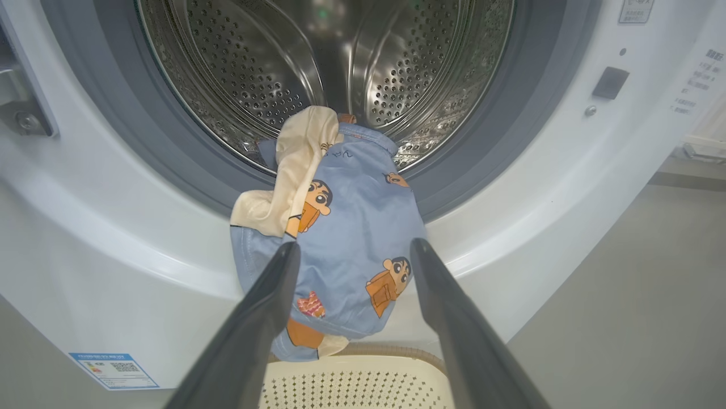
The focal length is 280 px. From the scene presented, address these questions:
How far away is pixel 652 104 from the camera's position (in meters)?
0.212

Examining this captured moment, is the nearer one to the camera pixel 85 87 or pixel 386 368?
pixel 85 87

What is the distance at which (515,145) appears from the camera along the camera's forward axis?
0.781ft

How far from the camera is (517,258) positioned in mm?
298

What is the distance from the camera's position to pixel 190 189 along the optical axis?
20.9 cm

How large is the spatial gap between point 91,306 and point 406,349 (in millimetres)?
348

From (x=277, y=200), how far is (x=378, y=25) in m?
0.394

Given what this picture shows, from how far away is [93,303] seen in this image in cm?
24.1

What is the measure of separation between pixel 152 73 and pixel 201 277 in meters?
0.177

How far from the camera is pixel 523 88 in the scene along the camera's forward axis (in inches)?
8.59

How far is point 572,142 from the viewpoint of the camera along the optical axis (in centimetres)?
24.2

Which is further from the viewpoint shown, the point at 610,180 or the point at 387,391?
the point at 387,391

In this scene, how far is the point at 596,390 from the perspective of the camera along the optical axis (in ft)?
1.572

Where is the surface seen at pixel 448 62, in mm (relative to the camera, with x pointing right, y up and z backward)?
(160, 249, -507)

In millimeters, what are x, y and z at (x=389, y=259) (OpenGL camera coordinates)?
(19, -42, -187)

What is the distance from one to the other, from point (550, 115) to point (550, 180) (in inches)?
2.68

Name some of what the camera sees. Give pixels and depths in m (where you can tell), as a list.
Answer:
- steel drum [255, 69]: 0.483 m
- blue label sticker [113, 368]: 0.307 m
- grey gasket [171, 163]: 0.196 m
- metal hinge [25, 119]
